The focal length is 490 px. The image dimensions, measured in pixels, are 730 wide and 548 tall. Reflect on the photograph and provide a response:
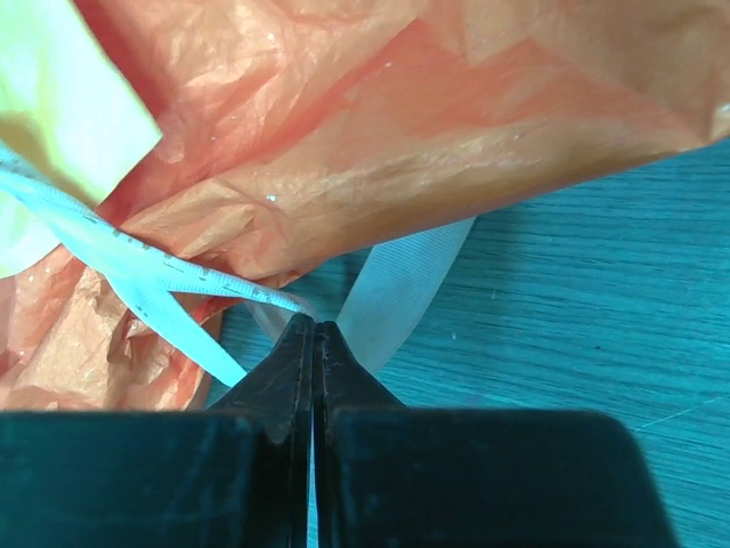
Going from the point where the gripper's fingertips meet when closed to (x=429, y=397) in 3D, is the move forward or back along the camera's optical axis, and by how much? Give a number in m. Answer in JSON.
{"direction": "forward", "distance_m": 0.026}

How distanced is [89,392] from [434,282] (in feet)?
0.385

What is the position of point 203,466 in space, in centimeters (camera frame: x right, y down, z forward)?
(-1.1, 1.3, 3.2)

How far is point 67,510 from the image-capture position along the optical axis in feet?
0.096

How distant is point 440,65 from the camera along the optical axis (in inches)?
3.93

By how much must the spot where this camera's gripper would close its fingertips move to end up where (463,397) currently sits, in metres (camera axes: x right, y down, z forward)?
(0.049, 0.025, 0.021)

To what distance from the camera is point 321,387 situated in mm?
92

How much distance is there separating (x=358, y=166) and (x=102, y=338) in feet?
0.323

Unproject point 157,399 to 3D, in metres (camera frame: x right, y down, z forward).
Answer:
(-0.074, 0.044, 0.169)

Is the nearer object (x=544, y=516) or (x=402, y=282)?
(x=544, y=516)

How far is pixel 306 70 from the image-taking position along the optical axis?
116 mm

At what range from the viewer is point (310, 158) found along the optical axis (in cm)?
10.7

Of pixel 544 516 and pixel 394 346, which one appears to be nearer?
pixel 544 516

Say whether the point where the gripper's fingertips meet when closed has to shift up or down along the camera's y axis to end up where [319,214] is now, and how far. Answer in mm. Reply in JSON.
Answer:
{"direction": "up", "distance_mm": 31}

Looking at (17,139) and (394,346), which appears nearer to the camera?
(17,139)

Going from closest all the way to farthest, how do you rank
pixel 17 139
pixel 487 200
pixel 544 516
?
pixel 544 516 → pixel 487 200 → pixel 17 139

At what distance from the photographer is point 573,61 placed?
0.313ft

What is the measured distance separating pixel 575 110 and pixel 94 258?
0.395ft

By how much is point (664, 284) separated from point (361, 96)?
98mm

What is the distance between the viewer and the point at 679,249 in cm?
13.7

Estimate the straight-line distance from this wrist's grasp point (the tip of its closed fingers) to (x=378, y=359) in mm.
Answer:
32

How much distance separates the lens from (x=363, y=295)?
0.533 ft

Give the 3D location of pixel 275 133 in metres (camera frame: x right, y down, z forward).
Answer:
(-0.022, -0.035, 0.121)

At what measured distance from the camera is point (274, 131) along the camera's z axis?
12.1 centimetres

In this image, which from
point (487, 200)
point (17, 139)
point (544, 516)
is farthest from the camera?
point (17, 139)

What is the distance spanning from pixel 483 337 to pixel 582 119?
3.38 inches

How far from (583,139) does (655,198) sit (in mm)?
58
